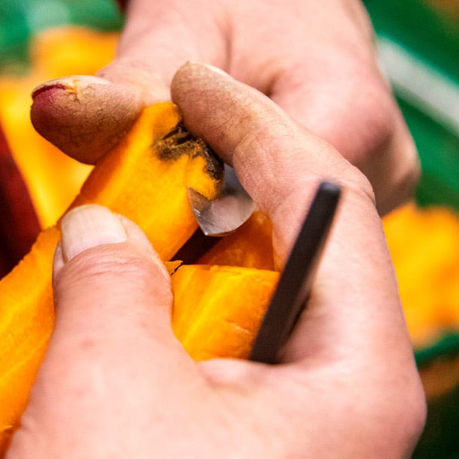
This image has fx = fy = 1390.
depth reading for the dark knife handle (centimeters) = 27.5
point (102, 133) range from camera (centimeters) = 33.0
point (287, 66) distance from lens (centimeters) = 39.3
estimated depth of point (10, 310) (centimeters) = 31.7
